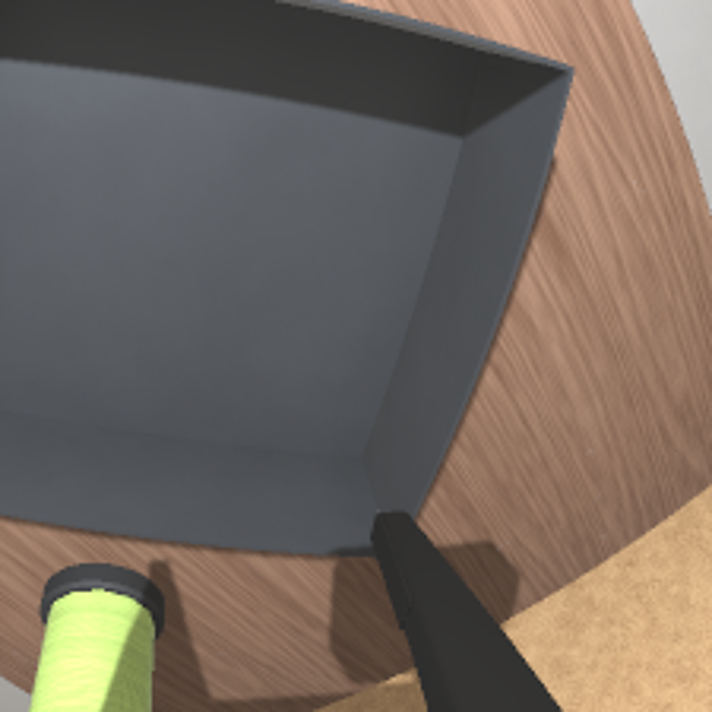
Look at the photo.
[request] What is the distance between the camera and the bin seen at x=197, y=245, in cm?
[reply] 31.7 centimetres
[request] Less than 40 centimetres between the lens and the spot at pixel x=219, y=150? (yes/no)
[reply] yes
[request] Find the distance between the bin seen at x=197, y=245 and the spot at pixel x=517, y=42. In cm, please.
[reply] 19.3 centimetres
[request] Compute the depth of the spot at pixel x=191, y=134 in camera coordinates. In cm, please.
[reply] 28.9 centimetres
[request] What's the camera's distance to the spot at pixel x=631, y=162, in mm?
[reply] 354 millimetres
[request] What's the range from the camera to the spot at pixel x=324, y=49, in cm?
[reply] 28.4 centimetres
